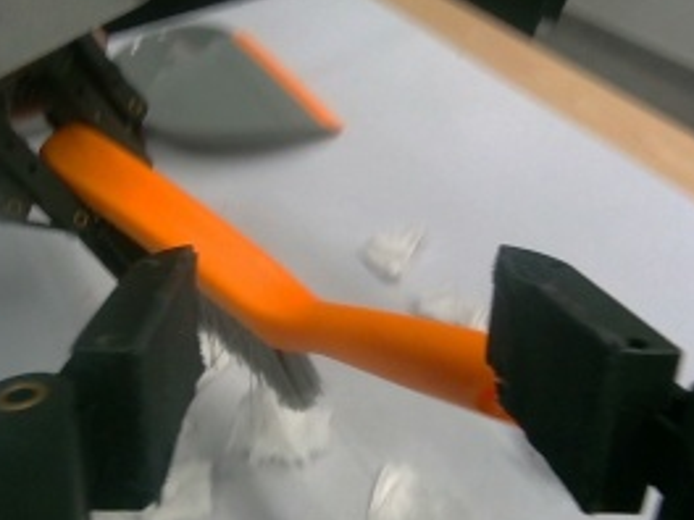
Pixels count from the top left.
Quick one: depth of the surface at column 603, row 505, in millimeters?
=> approximately 77 millimeters
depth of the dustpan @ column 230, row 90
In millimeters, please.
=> approximately 475 millimeters
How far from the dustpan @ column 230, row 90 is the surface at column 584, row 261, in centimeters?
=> approximately 30.4 centimeters
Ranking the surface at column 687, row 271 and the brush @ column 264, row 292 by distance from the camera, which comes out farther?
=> the surface at column 687, row 271
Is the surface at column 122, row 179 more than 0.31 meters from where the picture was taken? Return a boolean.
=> false
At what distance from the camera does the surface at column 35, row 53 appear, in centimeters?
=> approximately 13.8 centimeters
